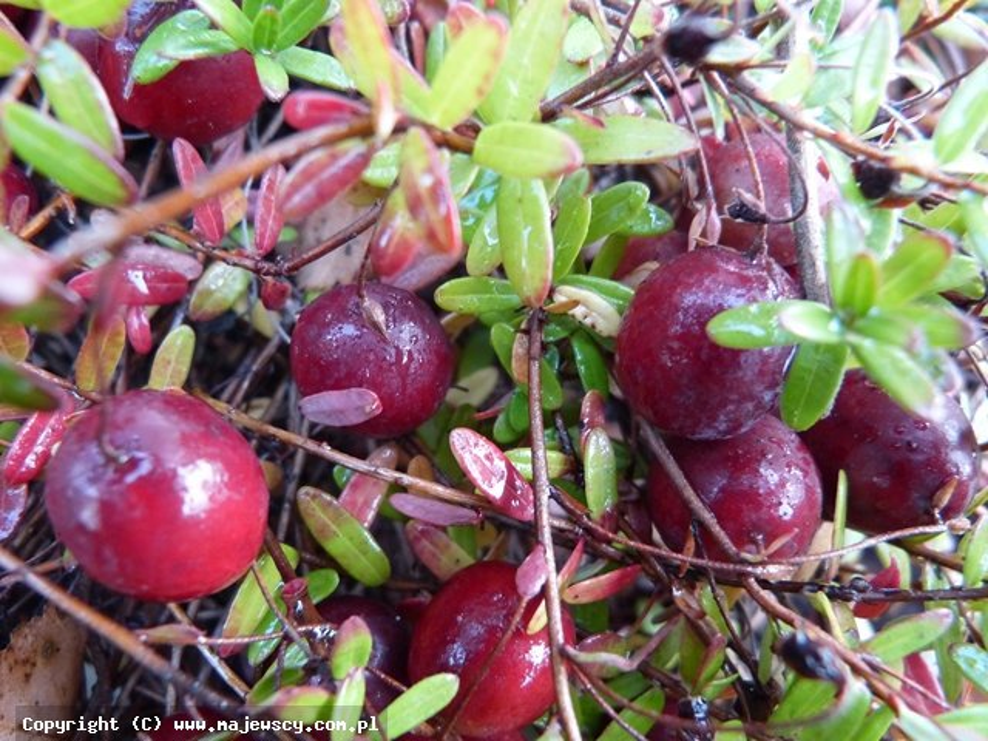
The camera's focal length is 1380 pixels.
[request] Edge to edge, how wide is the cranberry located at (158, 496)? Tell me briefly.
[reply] 0.018 metres wide.
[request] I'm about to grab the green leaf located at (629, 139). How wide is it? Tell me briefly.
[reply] 0.004 metres or so.
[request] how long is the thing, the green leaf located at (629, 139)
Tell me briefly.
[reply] It measures roughly 0.012 metres.
